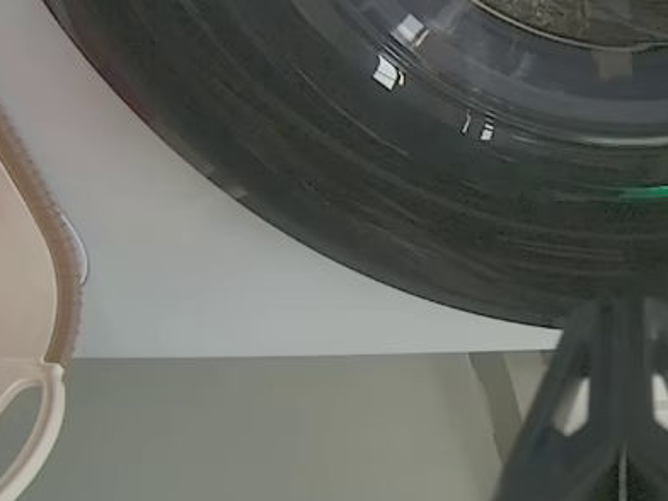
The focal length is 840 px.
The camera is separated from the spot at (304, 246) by 0.488 m.
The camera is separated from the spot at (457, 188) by 0.443 m.
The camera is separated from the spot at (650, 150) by 0.411 m.
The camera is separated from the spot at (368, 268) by 0.457 m.
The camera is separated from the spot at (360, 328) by 0.507 m.
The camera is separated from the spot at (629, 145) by 0.415 m.
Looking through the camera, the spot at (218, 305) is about 0.539 m away.
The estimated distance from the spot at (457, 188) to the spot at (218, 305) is 0.173 m.
